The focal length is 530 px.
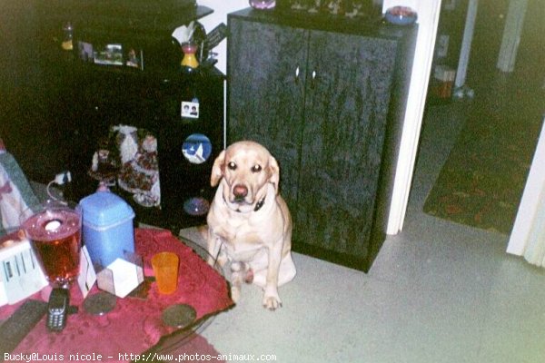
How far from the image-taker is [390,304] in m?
3.02

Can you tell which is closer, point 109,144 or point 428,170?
point 109,144

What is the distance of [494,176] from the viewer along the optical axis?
453cm

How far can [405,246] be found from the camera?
141 inches

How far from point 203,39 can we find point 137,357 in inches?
86.6

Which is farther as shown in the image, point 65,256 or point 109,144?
point 109,144

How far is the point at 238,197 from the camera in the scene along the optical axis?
2.49 meters

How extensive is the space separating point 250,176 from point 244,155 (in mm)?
103

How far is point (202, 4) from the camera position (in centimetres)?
346

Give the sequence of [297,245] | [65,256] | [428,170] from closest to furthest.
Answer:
[65,256]
[297,245]
[428,170]

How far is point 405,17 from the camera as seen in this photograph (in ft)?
9.09

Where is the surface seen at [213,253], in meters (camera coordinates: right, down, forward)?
(-0.31, 0.39, 2.85)

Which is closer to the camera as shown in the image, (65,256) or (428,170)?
(65,256)

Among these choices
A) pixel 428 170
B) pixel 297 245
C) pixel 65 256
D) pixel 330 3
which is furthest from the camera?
pixel 428 170

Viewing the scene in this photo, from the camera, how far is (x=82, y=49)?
126 inches

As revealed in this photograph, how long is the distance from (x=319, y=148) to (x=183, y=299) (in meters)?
1.45

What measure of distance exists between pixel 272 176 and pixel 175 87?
890 millimetres

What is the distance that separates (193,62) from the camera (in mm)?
3180

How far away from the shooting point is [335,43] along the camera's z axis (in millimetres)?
2691

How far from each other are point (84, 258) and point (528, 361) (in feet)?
7.24

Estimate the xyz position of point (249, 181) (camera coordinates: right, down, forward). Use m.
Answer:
(-0.11, 0.00, 2.52)

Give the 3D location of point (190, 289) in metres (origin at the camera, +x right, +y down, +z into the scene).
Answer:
(-0.29, 0.38, 1.85)

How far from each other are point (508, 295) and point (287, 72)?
1843mm
